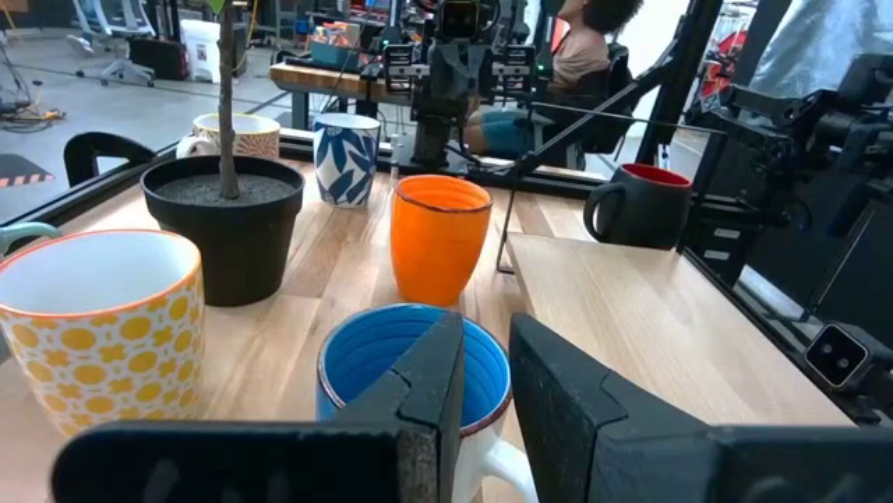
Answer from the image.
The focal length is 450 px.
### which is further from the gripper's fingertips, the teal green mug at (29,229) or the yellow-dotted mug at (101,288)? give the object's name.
teal green mug

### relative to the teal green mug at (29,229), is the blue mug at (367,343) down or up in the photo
down

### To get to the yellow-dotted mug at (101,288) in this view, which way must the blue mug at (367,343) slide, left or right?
left

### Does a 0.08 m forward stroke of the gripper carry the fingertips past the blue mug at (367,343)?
no

